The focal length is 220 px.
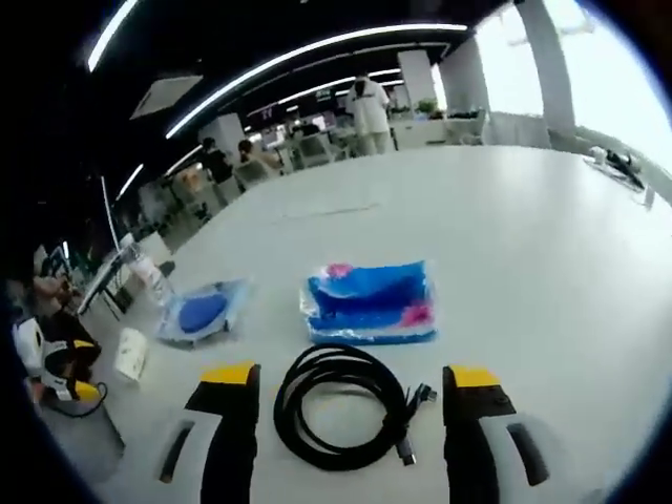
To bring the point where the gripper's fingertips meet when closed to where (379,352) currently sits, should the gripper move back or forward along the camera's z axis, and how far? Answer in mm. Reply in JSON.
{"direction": "forward", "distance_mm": 63}

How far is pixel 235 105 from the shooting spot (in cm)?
367.7

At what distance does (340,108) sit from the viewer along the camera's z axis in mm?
2637

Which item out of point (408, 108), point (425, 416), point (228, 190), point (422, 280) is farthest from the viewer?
point (408, 108)

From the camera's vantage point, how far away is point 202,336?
24.8cm

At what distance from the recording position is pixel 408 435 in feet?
0.401

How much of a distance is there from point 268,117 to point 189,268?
11.106ft

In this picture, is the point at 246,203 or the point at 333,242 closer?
the point at 333,242

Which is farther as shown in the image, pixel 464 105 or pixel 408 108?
pixel 408 108

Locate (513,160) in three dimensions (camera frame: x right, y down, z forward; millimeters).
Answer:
(580, -354, 547)

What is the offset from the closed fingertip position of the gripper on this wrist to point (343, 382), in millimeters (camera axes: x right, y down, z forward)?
(-14, 49, 46)

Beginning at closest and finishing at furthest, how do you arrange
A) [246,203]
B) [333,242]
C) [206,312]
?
[206,312] → [333,242] → [246,203]

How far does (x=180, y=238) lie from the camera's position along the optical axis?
3.404 meters

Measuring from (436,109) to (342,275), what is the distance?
3.531m

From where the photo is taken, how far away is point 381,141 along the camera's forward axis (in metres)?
2.367

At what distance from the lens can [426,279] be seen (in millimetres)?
204

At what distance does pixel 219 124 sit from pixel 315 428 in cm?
533.8

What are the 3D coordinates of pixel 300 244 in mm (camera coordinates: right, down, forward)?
(-83, -33, 399)

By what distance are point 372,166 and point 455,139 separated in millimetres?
2777

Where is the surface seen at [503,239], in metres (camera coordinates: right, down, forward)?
(0.227, -0.032, 0.262)

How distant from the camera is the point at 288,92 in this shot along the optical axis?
3.865 meters

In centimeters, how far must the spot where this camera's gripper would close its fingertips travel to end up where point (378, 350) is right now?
7.3

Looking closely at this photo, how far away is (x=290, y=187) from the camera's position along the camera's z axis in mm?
809

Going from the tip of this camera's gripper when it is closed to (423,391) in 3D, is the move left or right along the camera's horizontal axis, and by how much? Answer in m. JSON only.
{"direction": "right", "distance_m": 0.045}

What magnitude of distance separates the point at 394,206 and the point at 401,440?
1.301 feet

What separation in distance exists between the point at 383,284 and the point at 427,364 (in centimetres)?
9.0

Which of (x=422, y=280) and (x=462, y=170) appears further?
(x=462, y=170)
